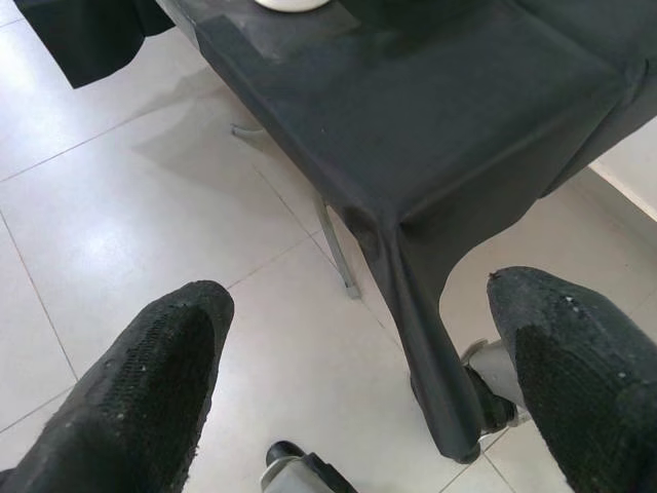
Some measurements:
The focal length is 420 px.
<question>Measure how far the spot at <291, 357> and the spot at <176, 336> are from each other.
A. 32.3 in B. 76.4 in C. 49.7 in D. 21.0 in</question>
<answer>A</answer>
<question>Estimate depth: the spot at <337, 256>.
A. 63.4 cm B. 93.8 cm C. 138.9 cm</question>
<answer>B</answer>
